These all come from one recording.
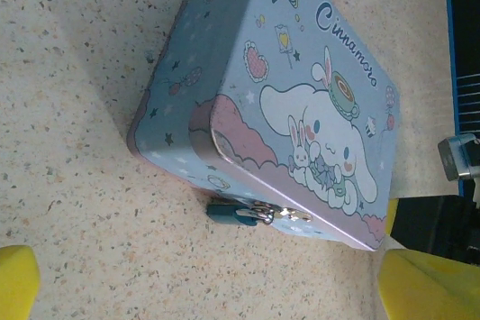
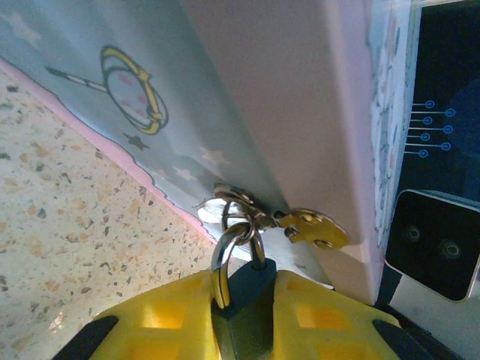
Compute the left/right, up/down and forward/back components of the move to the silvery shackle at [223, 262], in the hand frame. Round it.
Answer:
Left by 1cm / up by 2cm / back by 1cm
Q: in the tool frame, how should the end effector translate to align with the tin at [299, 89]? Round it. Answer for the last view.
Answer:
Right by 1cm / up by 7cm
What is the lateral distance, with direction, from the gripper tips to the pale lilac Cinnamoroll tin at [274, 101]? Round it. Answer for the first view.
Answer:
Right by 3cm
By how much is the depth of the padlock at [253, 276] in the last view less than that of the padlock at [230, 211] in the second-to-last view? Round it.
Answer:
14cm
